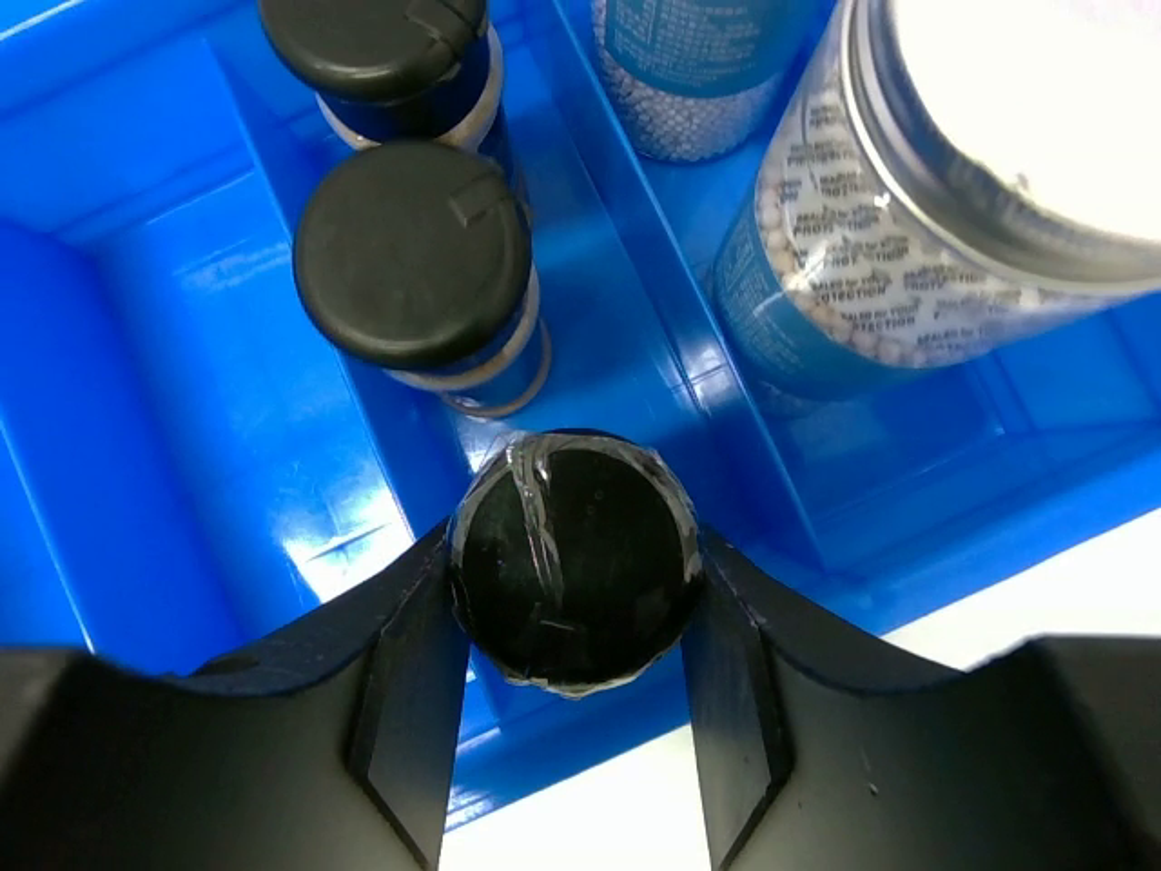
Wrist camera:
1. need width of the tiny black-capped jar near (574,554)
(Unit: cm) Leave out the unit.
4.0
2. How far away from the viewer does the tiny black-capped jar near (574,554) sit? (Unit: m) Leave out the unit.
0.110
